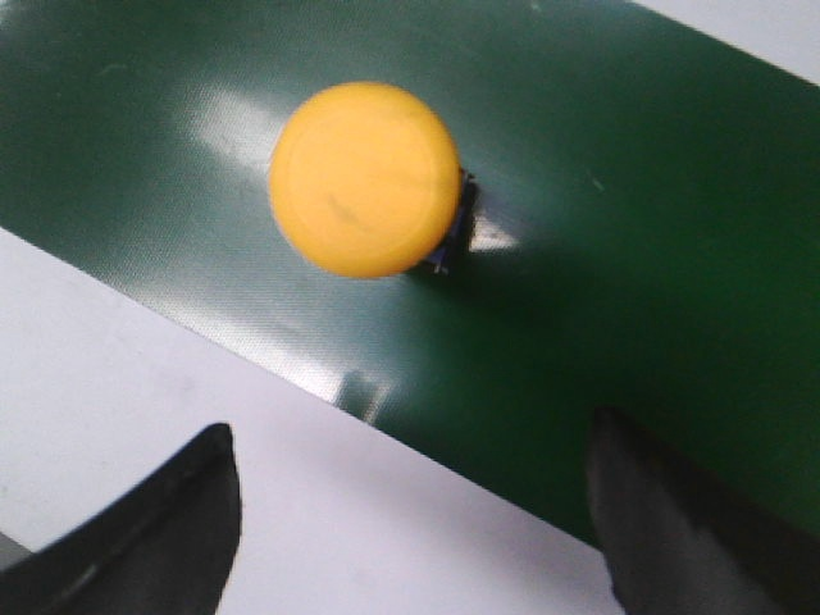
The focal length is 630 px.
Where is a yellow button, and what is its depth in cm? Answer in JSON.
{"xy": [365, 176], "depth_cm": 10.2}
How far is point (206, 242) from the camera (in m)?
0.199
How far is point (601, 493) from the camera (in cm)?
10.8
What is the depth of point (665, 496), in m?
0.084
